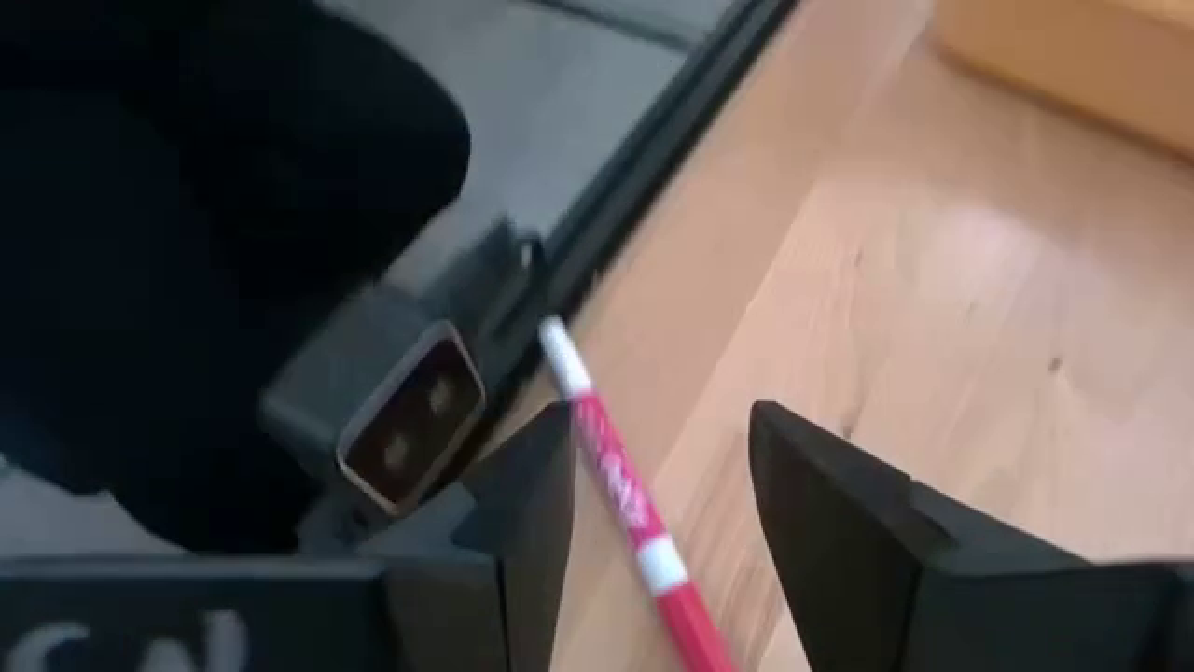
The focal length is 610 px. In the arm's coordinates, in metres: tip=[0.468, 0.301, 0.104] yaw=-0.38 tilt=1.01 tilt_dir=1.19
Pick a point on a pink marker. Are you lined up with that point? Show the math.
Pink marker: at (622, 490)
Going straight down, the gripper lands at: (630, 578)
Gap right in the image ≈ -0.002 m
Gap up in the image ≈ 0.025 m
Image right, in the arm's axes = (cos(yaw), sin(yaw)) = (cos(-0.38), sin(-0.38)) = (0.929, -0.371)
Image up, in the arm's axes = (-sin(yaw), cos(yaw)) = (0.371, 0.929)
Move = gap right * image right + gap up * image up = -0.002 * (0.929, -0.371) + 0.025 * (0.371, 0.929) = (0.007, 0.024) m
Target = tip + move = (0.468, 0.301) + (0.007, 0.024) = (0.475, 0.325) m
Distance to move = sqrt(0.007^2 + 0.024^2) = 0.025 m
Lined up (within 0.02 m)? 0.025 >= 0.02, so no
